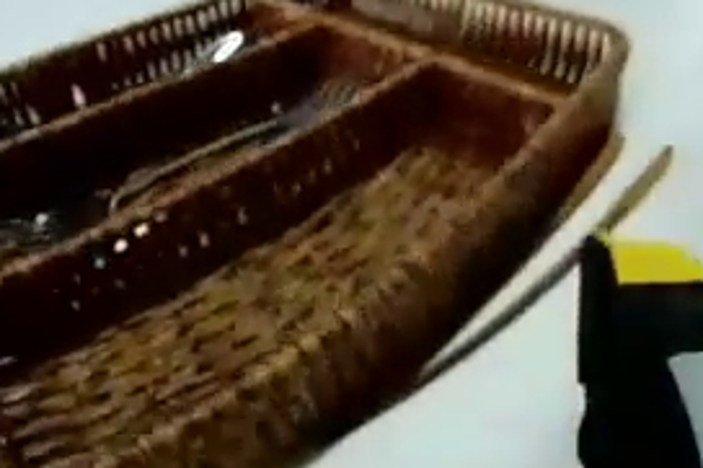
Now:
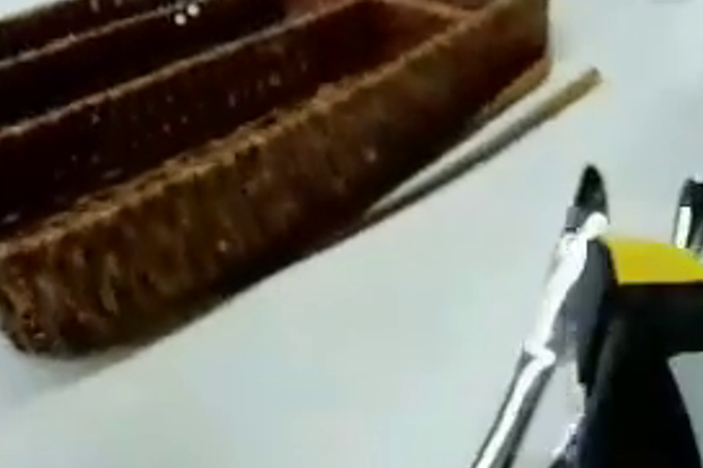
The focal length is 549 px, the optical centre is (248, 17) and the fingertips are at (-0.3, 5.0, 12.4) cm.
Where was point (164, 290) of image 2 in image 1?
out of view
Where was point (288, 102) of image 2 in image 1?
[344, 198]
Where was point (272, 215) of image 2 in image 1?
[353, 374]
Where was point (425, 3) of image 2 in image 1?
[501, 79]
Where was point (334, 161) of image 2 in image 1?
[424, 307]
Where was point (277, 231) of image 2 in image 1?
[354, 386]
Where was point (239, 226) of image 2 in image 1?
[315, 391]
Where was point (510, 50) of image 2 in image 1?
[591, 133]
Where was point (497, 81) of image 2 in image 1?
[576, 171]
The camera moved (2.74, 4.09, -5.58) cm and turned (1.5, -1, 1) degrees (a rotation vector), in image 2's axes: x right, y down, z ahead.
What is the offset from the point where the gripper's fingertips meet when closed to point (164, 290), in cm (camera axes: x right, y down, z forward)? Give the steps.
In image 1: out of view, so can't triangulate
Depth by eye ≈ 17.2 cm
Right of the camera ≈ -2.9 cm
Down from the camera ≈ 9.5 cm
Offset = (right, down, depth) - fingertips = (-2.9, 9.5, 17.2) - (-0.3, 5.0, 12.4) = (-2.6, 4.5, 4.8) cm
Between the fingers? no
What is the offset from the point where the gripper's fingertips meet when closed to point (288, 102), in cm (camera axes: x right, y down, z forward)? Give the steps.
In image 1: (344, 198)
Lens distortion: small
Without the rotation = (344, 198) rotated by (-1.5, 1, -1) degrees = (358, 213)
Shift in y = 213 - 102 = 111 px
Pixels from centre = 213 - 17 = 196 px
Depth = (focal length * move down - pixels from centre * move ahead) / shift = (549 * 4.09 - 196 * (-5.58)) / 111 = (2245.41 - (-1093.68)) / 111 = 3339.09 / 111 = 30.1 cm
Right of the camera = (x - centre x) * depth / focal length = (288 - 248) * 30.1 / 549 = 2.2 cm
Down from the camera = (y - centre y) * depth / focal length = (102 - 17) * 30.1 / 549 = 4.7 cm
Offset = (right, down, depth) - fingertips = (2.2, 4.7, 30.1) - (-0.3, 5.0, 12.4) = (2.5, -0.3, 17.7) cm
Between the fingers? no
